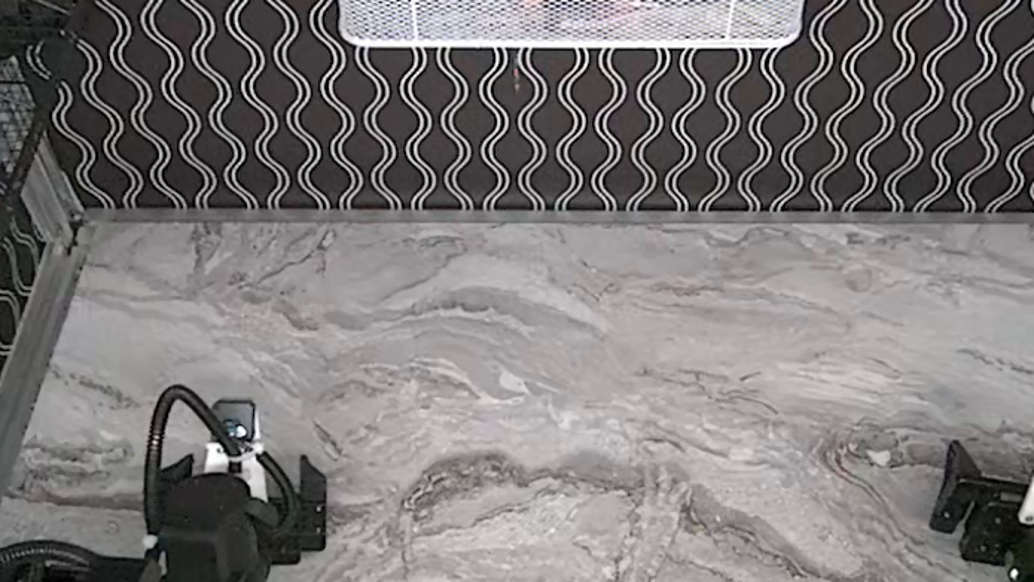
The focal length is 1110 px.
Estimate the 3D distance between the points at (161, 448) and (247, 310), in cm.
44.5
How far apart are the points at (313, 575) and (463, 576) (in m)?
0.13
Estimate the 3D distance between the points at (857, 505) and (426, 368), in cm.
42.6
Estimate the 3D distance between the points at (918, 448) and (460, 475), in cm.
43.0
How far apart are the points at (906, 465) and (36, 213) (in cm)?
95.2
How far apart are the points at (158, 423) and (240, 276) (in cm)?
47.4
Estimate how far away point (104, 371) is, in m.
1.10
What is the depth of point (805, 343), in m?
1.12
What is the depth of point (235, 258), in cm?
119.4
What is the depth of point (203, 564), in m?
0.74
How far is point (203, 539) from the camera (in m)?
0.73
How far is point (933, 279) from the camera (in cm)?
117.2
